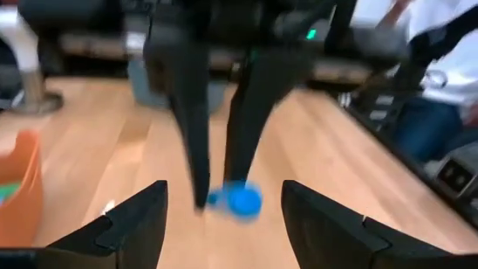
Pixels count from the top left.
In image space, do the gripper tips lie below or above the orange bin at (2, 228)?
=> above
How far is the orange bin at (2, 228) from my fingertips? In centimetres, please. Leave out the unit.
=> 23.6
